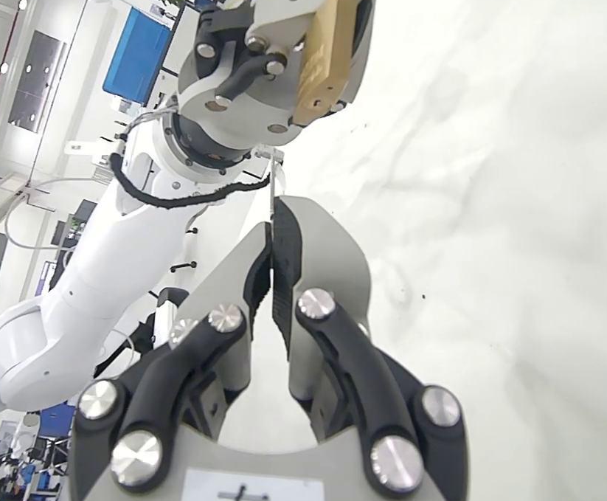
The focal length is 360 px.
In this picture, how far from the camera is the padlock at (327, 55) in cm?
11.7

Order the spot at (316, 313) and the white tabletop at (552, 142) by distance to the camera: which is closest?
spot at (316, 313)

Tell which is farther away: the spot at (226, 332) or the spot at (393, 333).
spot at (393, 333)

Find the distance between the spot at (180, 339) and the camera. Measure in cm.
8.2

